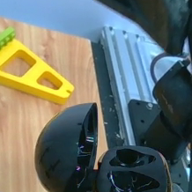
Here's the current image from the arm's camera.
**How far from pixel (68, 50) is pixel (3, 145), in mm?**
I get 252 millimetres.

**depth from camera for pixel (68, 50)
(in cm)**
Roughly 68.5 centimetres from the viewpoint.

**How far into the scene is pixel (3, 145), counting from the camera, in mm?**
Roughly 488 millimetres from the viewpoint.

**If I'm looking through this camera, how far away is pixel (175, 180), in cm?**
That's 53.0 centimetres.

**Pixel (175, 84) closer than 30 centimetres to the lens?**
No.

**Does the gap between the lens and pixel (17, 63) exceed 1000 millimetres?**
No.

